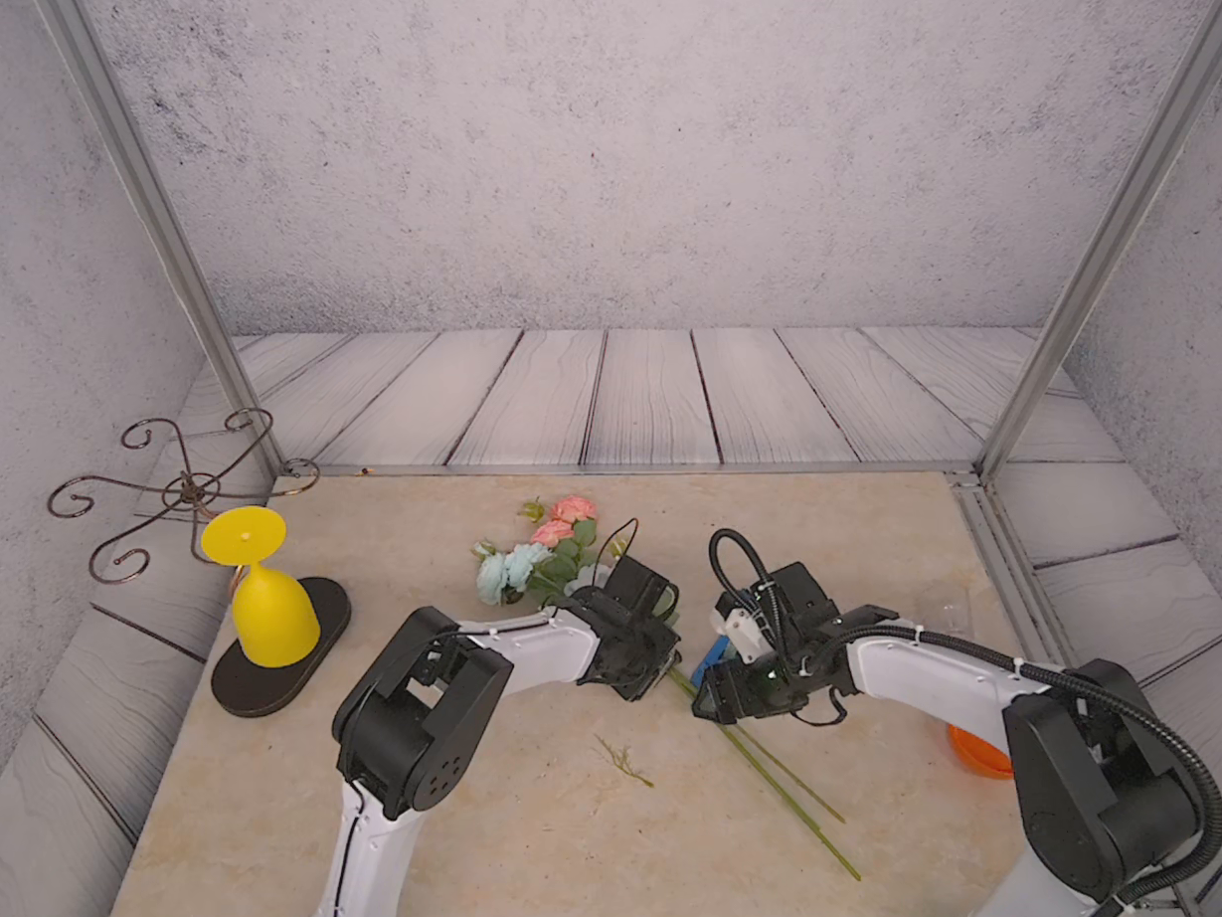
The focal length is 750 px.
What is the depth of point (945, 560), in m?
1.119
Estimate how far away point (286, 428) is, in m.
1.207
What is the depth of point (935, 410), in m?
1.193
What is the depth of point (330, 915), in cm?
62.0
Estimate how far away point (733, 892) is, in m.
0.819
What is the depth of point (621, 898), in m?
0.818
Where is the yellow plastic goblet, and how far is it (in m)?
(270, 615), 0.768 m
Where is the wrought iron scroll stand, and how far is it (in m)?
(186, 489), 0.767 m
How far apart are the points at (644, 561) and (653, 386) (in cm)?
27.1
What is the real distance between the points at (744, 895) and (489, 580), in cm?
50.4
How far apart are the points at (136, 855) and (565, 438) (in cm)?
79.7
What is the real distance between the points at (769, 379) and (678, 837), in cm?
67.2
